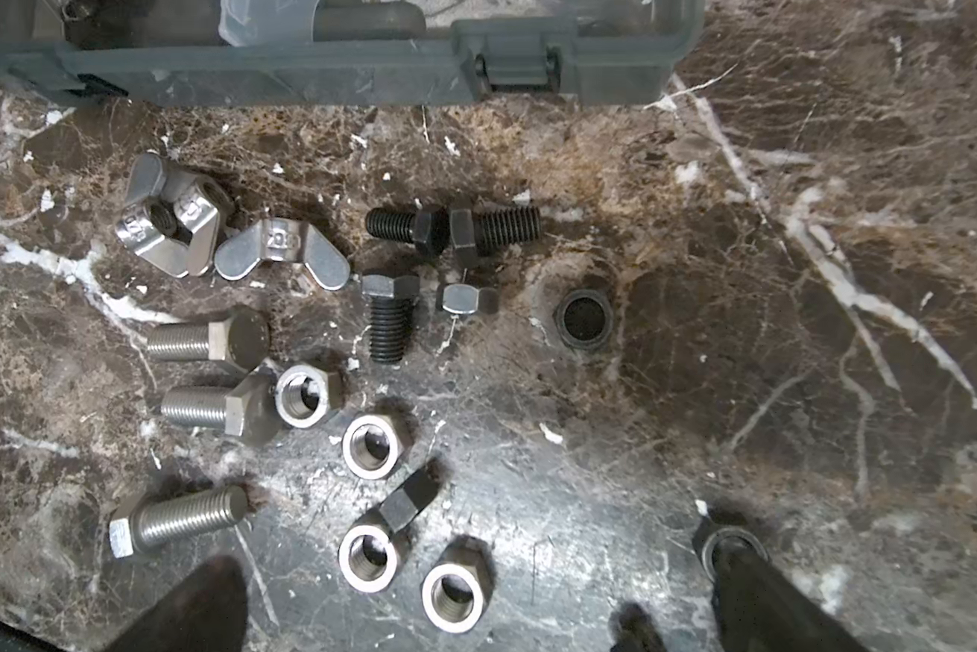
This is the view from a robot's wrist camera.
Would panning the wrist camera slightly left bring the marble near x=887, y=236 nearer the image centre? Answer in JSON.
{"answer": "no"}
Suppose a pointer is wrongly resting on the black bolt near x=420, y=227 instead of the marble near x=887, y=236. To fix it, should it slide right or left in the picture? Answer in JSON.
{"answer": "right"}
